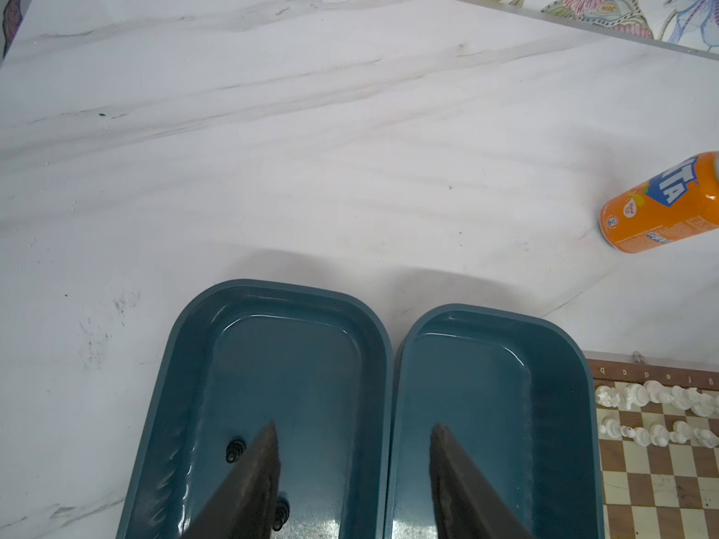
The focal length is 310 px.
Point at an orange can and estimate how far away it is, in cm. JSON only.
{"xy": [710, 191], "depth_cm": 26.8}
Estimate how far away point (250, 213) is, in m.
0.32
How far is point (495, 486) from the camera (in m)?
0.28
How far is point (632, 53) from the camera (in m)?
0.46
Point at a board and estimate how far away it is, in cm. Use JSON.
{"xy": [688, 496], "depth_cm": 29.2}
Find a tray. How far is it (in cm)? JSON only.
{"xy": [281, 352], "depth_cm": 28.6}
